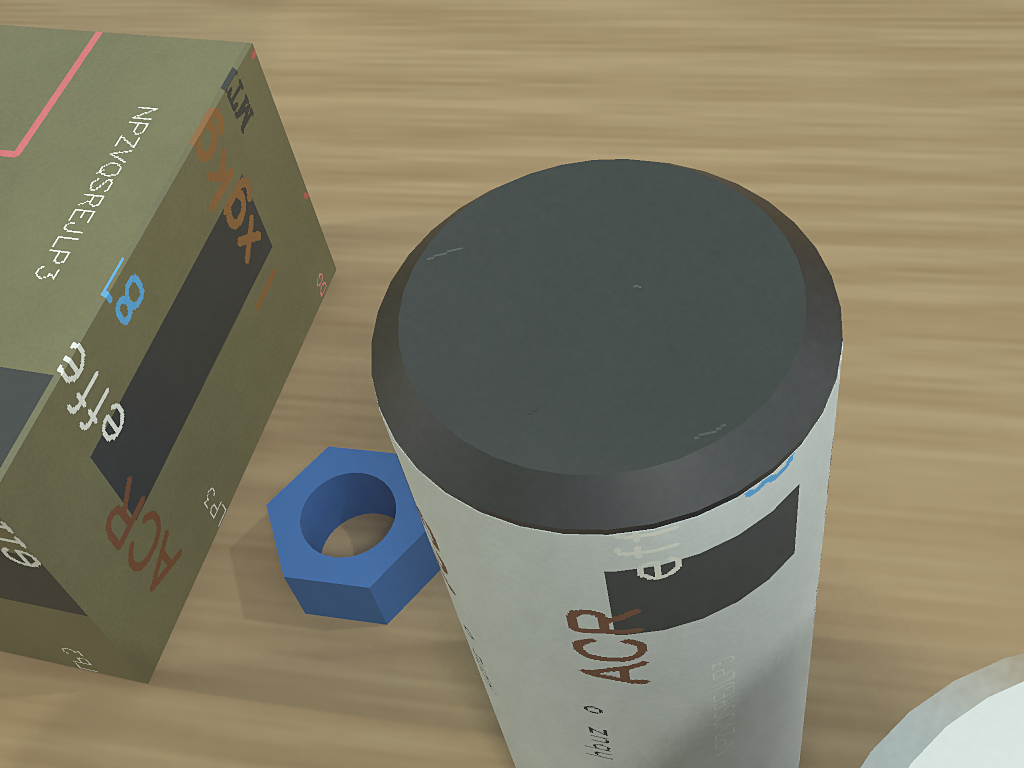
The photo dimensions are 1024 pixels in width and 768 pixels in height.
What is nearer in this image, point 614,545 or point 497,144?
point 614,545

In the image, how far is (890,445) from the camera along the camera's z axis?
28.2cm

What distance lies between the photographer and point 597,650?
0.503 ft

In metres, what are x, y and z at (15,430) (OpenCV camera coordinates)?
(-0.085, 0.008, 0.221)

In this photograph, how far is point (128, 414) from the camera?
25.1 cm

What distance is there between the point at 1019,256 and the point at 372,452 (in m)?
0.16

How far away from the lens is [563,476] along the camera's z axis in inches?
5.13

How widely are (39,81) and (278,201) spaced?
0.06m

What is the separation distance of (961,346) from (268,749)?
0.576ft

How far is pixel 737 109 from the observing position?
352 mm

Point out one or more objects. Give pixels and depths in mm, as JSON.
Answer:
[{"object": "nut", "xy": [334, 503], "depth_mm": 284}]

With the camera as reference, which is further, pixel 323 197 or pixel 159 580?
pixel 323 197

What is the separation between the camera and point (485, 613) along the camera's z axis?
159mm

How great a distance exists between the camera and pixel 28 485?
22.4 cm

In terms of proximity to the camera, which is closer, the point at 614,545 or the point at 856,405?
the point at 614,545

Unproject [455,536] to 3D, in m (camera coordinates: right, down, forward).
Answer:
(-0.006, 0.017, 0.146)

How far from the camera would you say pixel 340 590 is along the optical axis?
0.26m

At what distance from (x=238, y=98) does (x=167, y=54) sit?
1.9cm
